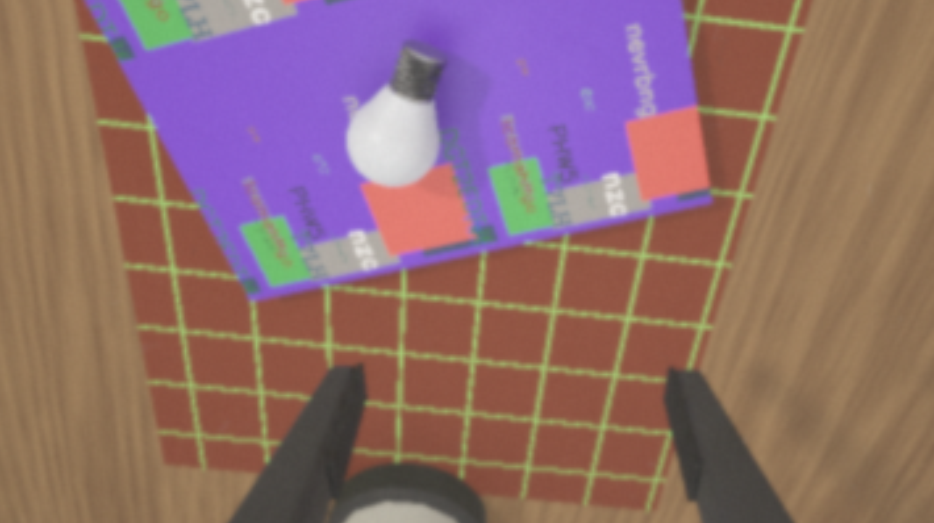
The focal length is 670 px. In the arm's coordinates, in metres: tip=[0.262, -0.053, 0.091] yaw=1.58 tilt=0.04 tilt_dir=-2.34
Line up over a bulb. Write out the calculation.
Bulb: pixel (401, 119)
Spot straight below the gripper: (528, 128)
Offset right in the image ≈ -0.044 m
Offset up in the image ≈ 0.012 m
Image right, in the arm's axes = (cos(yaw), sin(yaw)) = (cos(1.58), sin(1.58)) = (-0.009, 1.000)
Image up, in the arm's axes = (-sin(yaw), cos(yaw)) = (-1.000, -0.009)
Move = offset right × image right + offset up × image up = -0.044 × (-0.009, 1.000) + 0.012 × (-1.000, -0.009) = (-0.012, -0.044) m
New position = tip + move = (0.262, -0.053) + (-0.012, -0.044) = (0.250, -0.097) m
Distance to move = √((-0.012)² + (-0.044)²) = 0.046 m
Already lined up (within 0.02 m)? 0.046 ≥ 0.02, so no
